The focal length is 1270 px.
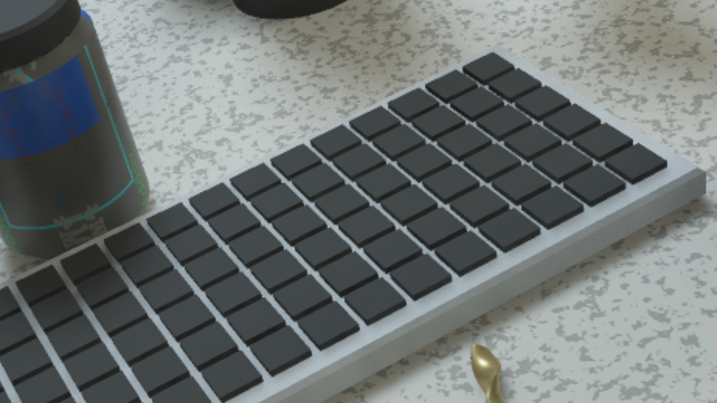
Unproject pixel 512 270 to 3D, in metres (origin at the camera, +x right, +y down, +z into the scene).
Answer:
(0.054, 0.024, 0.448)

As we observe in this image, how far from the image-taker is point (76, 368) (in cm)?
44.1

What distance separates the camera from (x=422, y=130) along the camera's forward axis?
20.48 inches

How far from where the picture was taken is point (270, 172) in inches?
20.27

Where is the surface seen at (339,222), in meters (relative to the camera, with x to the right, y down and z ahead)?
(-0.007, 0.008, 0.481)

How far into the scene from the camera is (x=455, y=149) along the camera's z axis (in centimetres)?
50.5

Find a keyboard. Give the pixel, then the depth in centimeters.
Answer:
(264, 289), 46.2 centimeters

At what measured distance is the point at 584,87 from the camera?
0.55m

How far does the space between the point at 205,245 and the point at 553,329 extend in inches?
5.33

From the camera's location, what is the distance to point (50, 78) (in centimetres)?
47.2

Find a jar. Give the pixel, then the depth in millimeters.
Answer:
(33, 109), 474 millimeters

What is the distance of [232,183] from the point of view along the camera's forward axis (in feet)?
1.69

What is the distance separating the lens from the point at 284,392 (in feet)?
1.37
